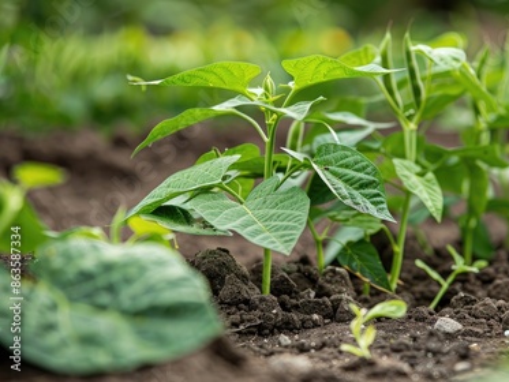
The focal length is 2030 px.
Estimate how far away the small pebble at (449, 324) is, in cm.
149.1
